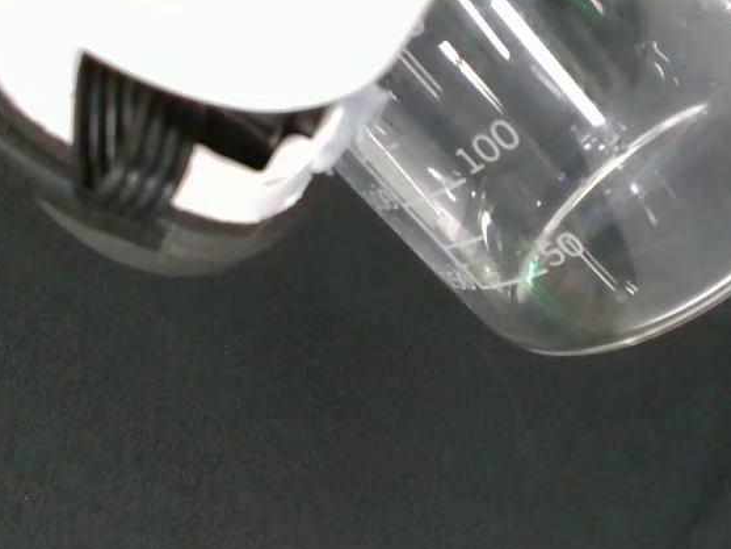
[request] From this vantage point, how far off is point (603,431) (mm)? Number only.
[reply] 284
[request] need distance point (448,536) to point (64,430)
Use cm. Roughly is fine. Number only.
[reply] 13
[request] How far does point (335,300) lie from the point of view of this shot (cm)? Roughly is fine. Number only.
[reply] 26
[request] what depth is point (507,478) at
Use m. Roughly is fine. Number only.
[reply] 0.28
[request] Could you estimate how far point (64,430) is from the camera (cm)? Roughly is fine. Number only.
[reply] 24
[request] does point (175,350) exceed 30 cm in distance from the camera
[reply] No
